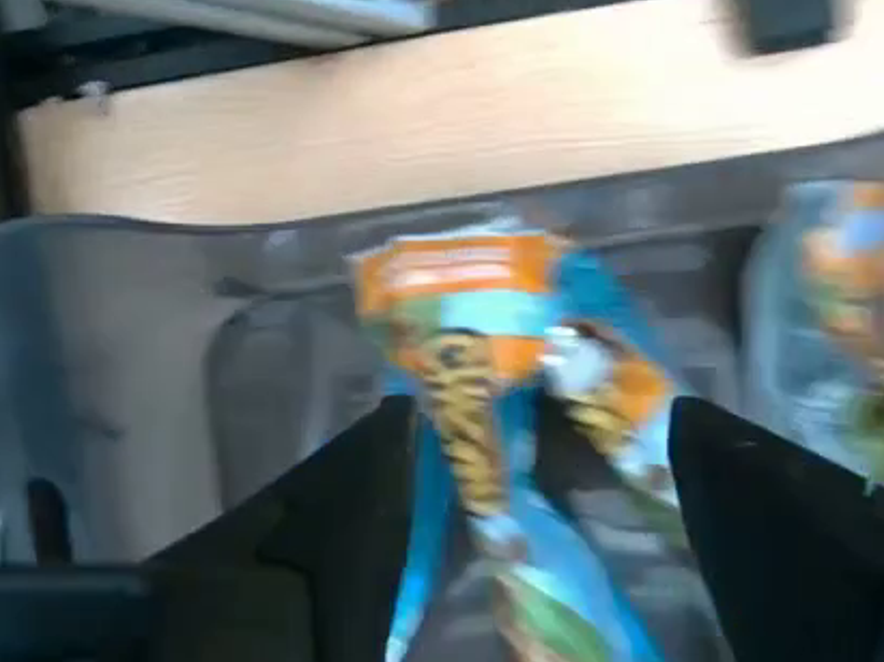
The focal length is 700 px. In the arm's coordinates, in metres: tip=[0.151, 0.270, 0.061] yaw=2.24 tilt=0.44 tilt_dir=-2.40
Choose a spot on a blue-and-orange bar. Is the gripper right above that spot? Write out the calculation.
Blue-and-orange bar: at (508, 420)
Spot straight below the gripper: (537, 409)
Offset right in the picture ≈ -0.006 m
Offset up in the picture ≈ -0.001 m
Picture right, in the arm's axes = (cos(yaw), sin(yaw)) = (cos(2.24), sin(2.24)) = (-0.620, 0.784)
Picture up, in the arm's axes = (-sin(yaw), cos(yaw)) = (-0.784, -0.620)
Move = offset right * picture right + offset up * picture up = -0.006 * (-0.620, 0.784) + (-0.001) * (-0.784, -0.620) = (0.005, -0.004) m
New position = tip + move = (0.151, 0.270) + (0.005, -0.004) = (0.156, 0.266) m
Length of the move = sqrt(0.005^2 + (-0.004)^2) = 0.006 m
Lined up (within 0.02 m)? 0.006 < 0.02, so yes
